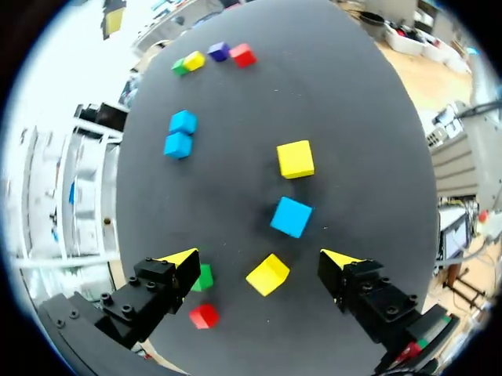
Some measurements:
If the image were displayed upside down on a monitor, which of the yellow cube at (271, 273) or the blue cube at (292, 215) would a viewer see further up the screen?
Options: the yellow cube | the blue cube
the yellow cube
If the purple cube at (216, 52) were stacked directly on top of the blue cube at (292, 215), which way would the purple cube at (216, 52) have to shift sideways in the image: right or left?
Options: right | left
right
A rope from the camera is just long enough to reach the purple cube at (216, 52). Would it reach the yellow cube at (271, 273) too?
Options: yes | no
yes
